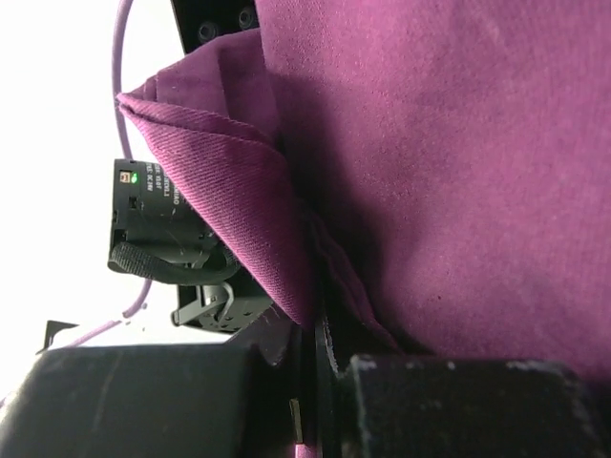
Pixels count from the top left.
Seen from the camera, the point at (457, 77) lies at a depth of 71 millimetres.
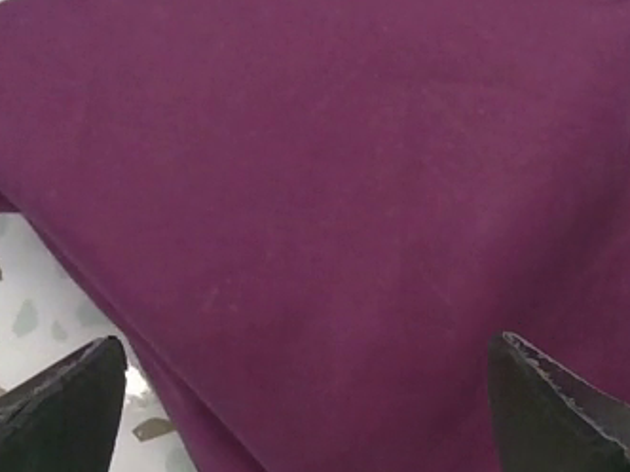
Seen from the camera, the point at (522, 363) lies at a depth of 122 millimetres.
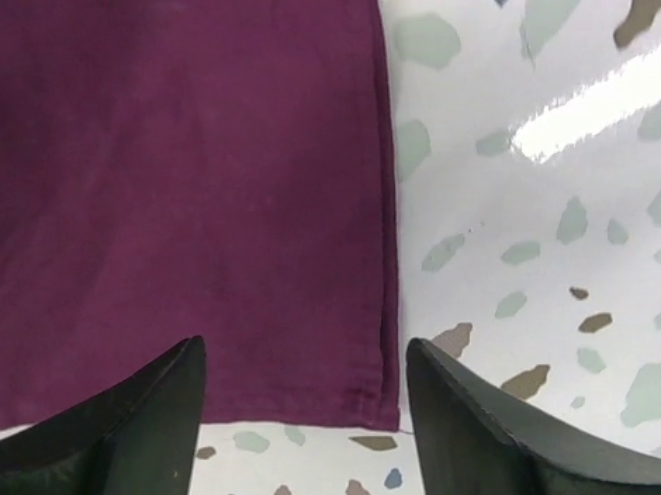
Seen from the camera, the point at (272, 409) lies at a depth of 212 millimetres.
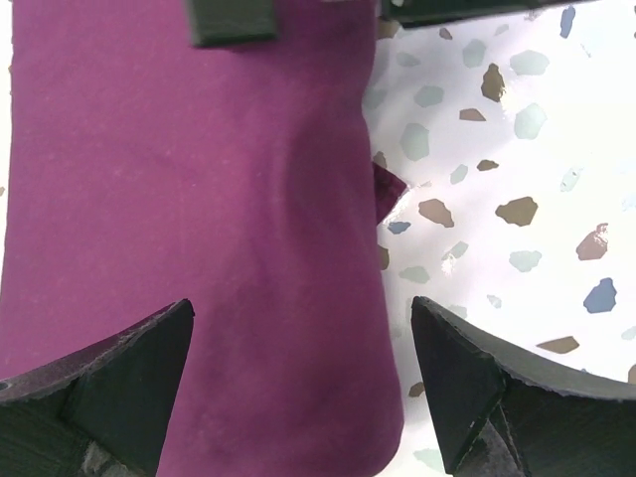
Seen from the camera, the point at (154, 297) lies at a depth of 178 millimetres.
